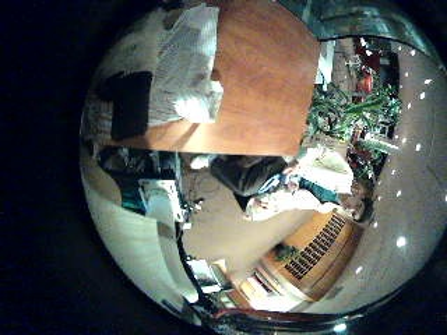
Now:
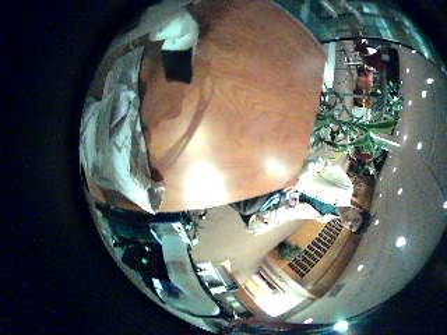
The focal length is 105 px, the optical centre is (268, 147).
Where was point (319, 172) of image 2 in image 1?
[318, 158]
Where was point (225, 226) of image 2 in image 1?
[222, 221]
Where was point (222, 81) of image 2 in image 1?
[239, 45]
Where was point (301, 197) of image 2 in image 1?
[300, 183]
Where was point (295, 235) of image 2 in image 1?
[293, 236]
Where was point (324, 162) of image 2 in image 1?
[323, 148]
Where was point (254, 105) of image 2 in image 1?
[261, 66]
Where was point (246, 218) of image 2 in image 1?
[244, 201]
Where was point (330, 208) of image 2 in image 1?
[330, 196]
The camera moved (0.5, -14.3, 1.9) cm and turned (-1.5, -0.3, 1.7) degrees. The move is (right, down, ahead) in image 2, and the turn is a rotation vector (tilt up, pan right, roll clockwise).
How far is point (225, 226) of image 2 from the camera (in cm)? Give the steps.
In image 1: (222, 221)
Lens distortion: too large to triangulate
Estimated depth ≈ 130.2 cm
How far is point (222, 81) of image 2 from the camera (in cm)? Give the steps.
In image 1: (239, 45)
Lens distortion: too large to triangulate
Estimated depth ≈ 17.2 cm
